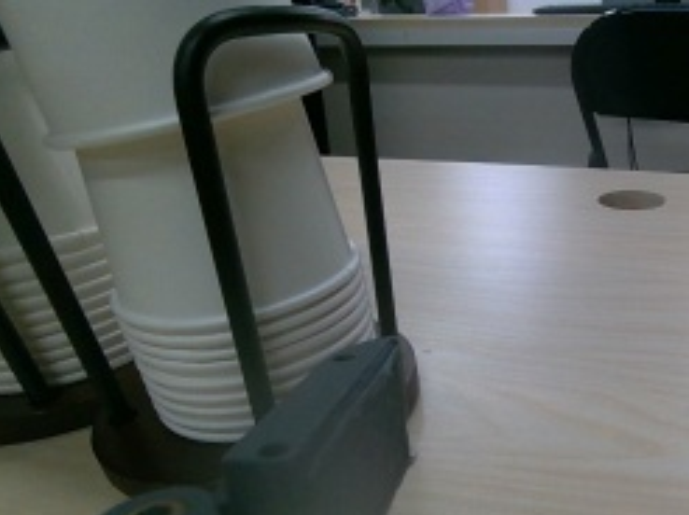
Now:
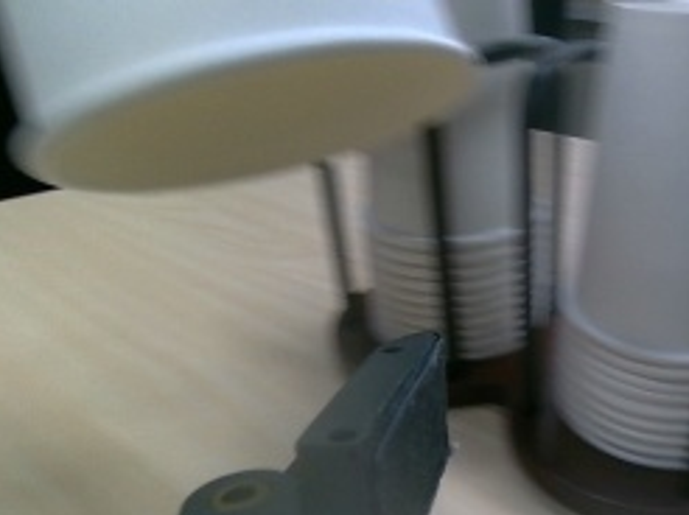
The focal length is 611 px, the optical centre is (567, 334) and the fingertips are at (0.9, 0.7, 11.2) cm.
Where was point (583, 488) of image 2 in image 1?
[158, 481]
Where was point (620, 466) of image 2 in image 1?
[203, 449]
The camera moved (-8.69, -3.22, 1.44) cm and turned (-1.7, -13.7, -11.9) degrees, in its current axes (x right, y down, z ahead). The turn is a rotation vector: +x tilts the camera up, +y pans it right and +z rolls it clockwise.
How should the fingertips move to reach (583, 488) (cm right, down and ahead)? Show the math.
Same point in image 1: (158, 481)
Lens distortion: small
Corrected for the turn = (158, 481) rotated by (1.7, 13.7, 11.9) degrees = (328, 383)
Disparity in x = 328 − 583 = -255 px
Pixels from centre = 328 − 567 = -239 px
Depth = (focal length × move right − pixels from centre × move ahead) ÷ disparity = (611 × (-8.69) − (-239) × 1.44) ÷ (-255) = (-5309.59 − (-344.16)) ÷ (-255) = -4965.43 ÷ (-255) = 19.5 cm
Right of the camera = (x − centre x) × depth ÷ focal length = (583 − 567) × 19.5 ÷ 611 = 0.5 cm
Down from the camera = (y − centre y) × depth ÷ focal length = (488 − 334) × 19.5 ÷ 611 = 4.9 cm
Offset = (right, down, depth) − fingertips = (0.5, 4.9, 19.5) − (0.9, 0.7, 11.2) = (-0.4, 4.2, 8.3) cm
Would the fingertips close on that exact spot? no
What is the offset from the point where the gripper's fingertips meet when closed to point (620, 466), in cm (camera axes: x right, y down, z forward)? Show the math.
Same point in image 1: (203, 449)
Lens distortion: small
Corrected for the turn = (203, 449) rotated by (1.7, 13.7, 11.9) degrees = (367, 364)
Disparity in x = 367 − 620 = -253 px
Pixels from centre = 367 − 567 = -200 px
Depth = (focal length × move right − pixels from centre × move ahead) ÷ disparity = (611 × (-8.69) − (-200) × 1.44) ÷ (-253) = (-5309.59 − (-288)) ÷ (-253) = -5021.59 ÷ (-253) = 19.8 cm
Right of the camera = (x − centre x) × depth ÷ focal length = (620 − 567) × 19.8 ÷ 611 = 1.7 cm
Down from the camera = (y − centre y) × depth ÷ focal length = (466 − 334) × 19.8 ÷ 611 = 4.3 cm
Offset = (right, down, depth) − fingertips = (1.7, 4.3, 19.8) − (0.9, 0.7, 11.2) = (0.8, 3.6, 8.6) cm
Would the fingertips close on that exact spot? no
